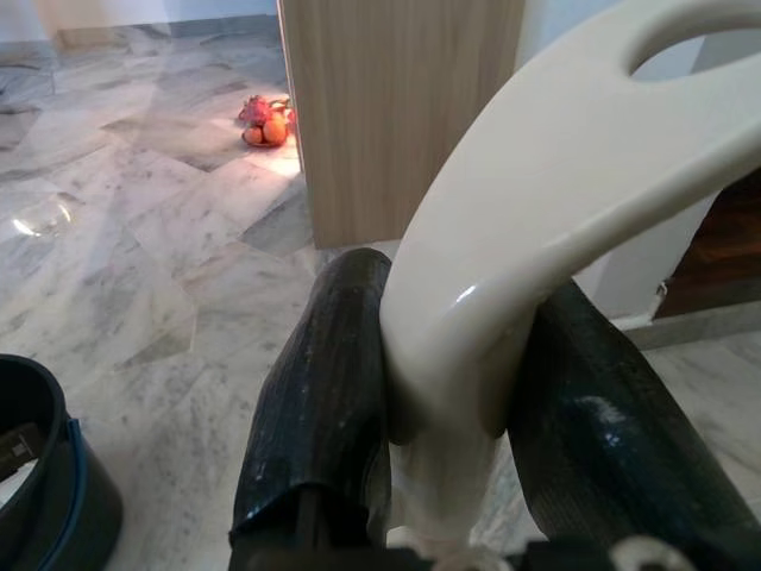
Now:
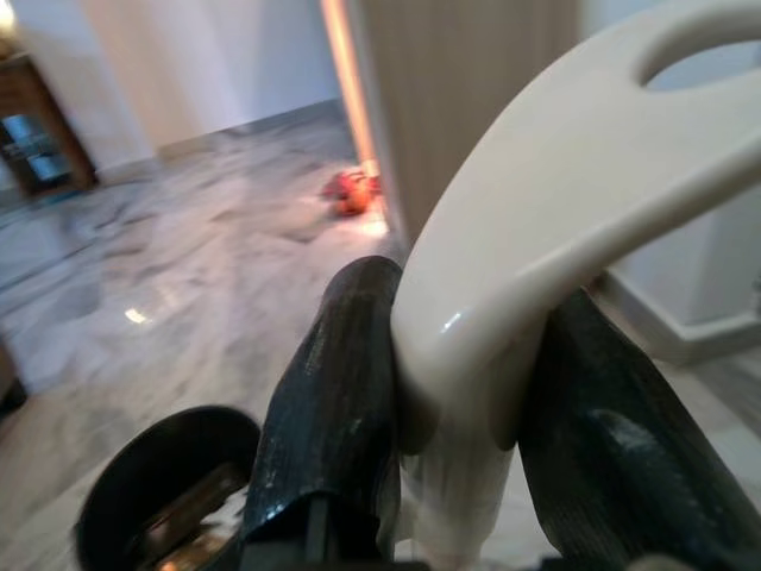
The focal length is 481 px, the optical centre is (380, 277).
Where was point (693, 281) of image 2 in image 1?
[599, 276]
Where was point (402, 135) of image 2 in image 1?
[311, 56]
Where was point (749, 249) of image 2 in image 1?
[660, 250]
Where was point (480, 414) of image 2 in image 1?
on the gripper
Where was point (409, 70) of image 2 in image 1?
out of view
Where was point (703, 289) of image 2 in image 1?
[606, 286]
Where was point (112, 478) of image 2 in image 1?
out of view
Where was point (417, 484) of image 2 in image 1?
on the gripper
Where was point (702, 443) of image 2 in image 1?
on the gripper
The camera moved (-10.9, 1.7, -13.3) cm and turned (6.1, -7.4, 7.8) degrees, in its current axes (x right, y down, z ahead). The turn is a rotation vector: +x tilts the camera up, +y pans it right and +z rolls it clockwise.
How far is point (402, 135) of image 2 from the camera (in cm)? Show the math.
In image 1: (311, 56)
Lens distortion: small
Corrected for the turn = (311, 56) rotated by (-6.1, 7.4, -7.8) degrees = (351, 124)
Shift in x = 351 - 402 = -51 px
Pixels from centre = 351 - 380 = -29 px
Depth = (focal length × move right - pixels from centre × move ahead) / shift = (481 × (-10.9) - (-29) × (-13.3)) / (-51) = (-5242.9 - 385.7) / (-51) = -5628.6 / (-51) = 110.4 cm
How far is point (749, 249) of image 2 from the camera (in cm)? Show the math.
In image 1: (660, 250)
Lens distortion: small
Corrected for the turn = (660, 250) rotated by (-6.1, 7.4, -7.8) degrees = (745, 256)
Shift in y = 256 - 249 = 7 px, too small to triangulate
Depth by eye ≈ 87.3 cm
